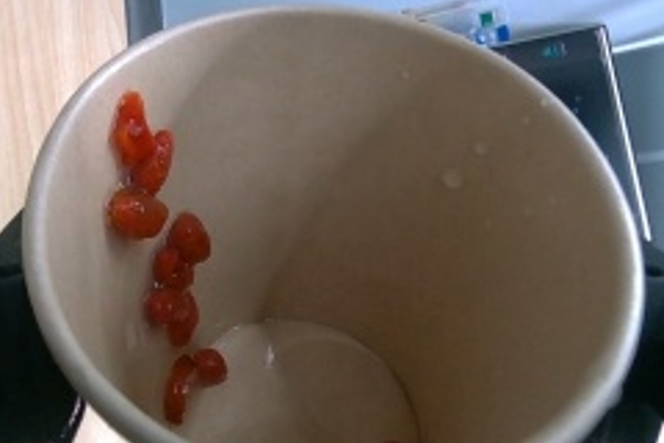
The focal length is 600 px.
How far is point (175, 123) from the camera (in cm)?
9.7
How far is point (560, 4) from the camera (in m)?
1.49
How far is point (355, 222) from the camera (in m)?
0.13
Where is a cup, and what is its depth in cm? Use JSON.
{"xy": [419, 286], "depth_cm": 11.7}
